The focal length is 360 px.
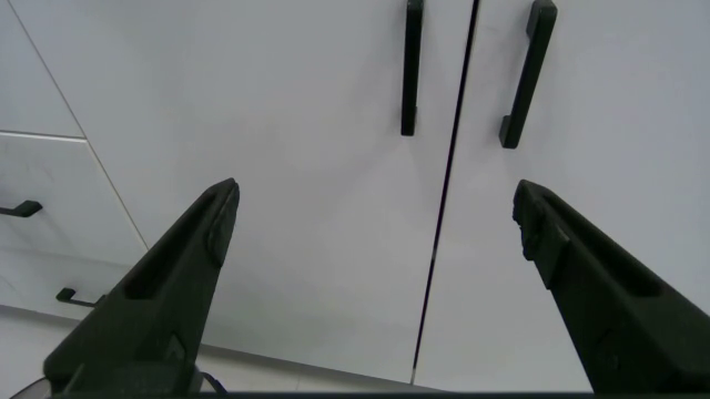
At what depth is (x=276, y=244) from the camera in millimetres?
470

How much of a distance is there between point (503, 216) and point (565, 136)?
96mm

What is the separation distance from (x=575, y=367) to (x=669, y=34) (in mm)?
418

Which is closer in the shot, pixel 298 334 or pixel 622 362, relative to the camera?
pixel 622 362

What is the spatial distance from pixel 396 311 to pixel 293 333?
0.20 m

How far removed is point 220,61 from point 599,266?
0.33m

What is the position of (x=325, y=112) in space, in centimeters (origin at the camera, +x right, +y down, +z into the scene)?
(-2.5, -7.8, 33.1)

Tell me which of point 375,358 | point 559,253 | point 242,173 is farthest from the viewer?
point 375,358

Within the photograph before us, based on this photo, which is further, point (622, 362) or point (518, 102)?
point (518, 102)

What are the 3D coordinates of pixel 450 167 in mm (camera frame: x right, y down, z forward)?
(90, -28, 333)

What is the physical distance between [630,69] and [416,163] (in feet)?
0.56

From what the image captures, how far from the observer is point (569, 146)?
0.960 feet

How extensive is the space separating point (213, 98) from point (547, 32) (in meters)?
0.29

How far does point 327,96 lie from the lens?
0.32 metres

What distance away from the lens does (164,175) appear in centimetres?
43.1

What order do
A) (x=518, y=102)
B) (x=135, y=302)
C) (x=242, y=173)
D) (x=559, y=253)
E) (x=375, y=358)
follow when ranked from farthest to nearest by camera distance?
(x=375, y=358) > (x=242, y=173) > (x=518, y=102) > (x=559, y=253) > (x=135, y=302)

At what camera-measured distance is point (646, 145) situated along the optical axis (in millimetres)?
278

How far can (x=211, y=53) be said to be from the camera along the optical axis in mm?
323

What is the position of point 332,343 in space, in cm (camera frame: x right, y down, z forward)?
(-3.3, 23.3, 58.0)

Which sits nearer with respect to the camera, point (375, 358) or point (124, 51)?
point (124, 51)

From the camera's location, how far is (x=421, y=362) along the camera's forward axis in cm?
55.5

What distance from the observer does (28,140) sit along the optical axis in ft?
1.45

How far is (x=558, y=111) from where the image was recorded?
27.7cm
